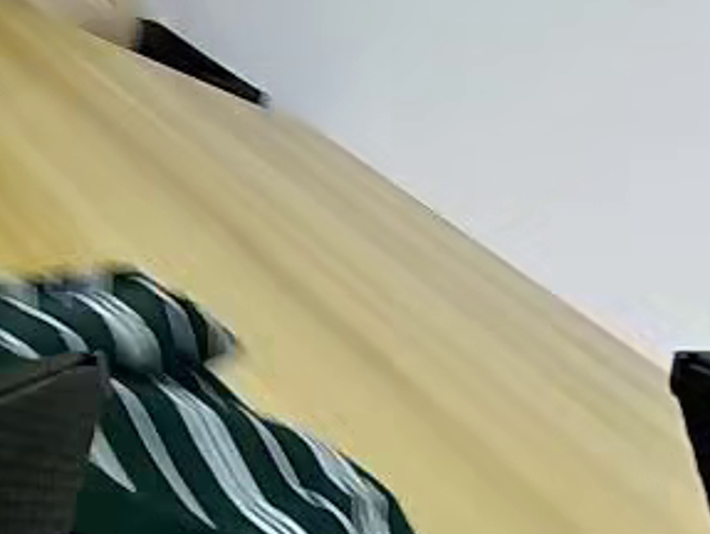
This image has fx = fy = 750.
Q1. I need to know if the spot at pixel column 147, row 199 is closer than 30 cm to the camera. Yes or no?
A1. No

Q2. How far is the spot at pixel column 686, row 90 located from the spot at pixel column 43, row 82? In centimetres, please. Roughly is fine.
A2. They're about 56 cm apart.

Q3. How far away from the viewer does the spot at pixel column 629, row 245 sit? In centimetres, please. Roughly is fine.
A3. Maybe 73 cm.

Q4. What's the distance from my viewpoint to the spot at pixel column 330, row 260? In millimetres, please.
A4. Maybe 559 mm.

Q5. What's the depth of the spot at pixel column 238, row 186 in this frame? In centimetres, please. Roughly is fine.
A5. It's about 62 cm away.

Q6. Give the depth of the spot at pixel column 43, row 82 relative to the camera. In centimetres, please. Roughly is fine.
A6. Roughly 62 cm.

